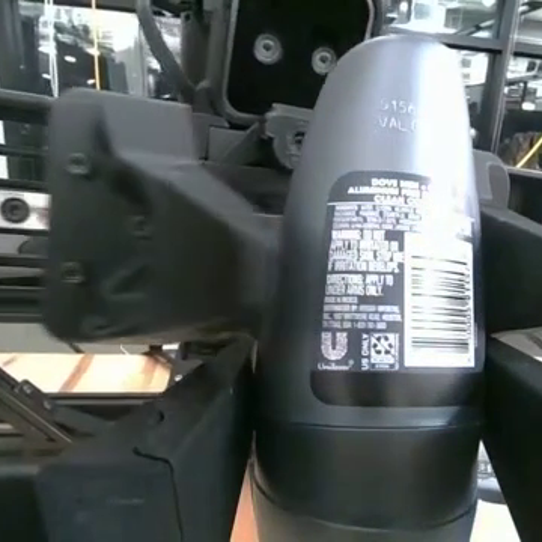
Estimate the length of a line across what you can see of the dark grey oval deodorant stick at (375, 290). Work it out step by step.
Real span ≈ 3.6 cm
Edges: (277, 285), (478, 296)
Span in the image = √((478 - 277)² + (296 - 285)²) = 201 px
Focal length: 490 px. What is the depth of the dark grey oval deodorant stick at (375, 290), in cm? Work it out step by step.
Depth = focal length × real span / span in the image = 490 × 3.6 / 201 = 8.8 cm
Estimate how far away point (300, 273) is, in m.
0.086
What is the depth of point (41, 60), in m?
2.705
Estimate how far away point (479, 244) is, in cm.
9.2
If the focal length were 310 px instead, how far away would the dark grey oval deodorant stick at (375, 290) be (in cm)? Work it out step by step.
Depth = focal length × real span / span in the image = 310 × 3.6 / 201 = 5.6 cm
